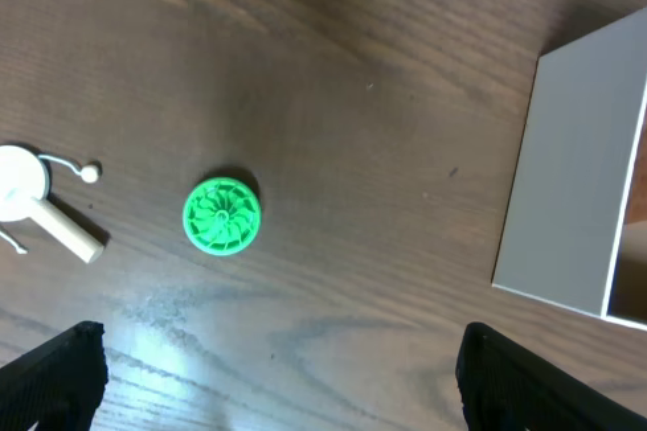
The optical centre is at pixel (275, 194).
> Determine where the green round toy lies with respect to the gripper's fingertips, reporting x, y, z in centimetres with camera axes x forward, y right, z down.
[19.1, -3.5, -2.5]
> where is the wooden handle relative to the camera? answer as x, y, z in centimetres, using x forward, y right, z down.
[28.4, -15.3, 1.3]
